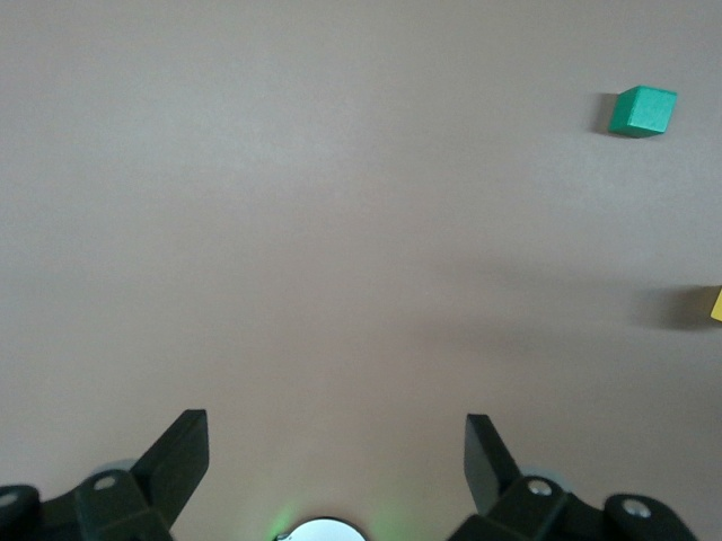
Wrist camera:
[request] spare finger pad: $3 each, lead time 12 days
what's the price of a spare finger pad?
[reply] $3 each
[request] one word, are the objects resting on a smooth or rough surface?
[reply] smooth
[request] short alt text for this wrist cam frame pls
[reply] Gripper over a surface with a green cube
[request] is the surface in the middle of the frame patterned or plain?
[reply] plain, no pattern
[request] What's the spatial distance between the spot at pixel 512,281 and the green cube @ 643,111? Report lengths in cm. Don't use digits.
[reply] Twenty-seven centimetres.
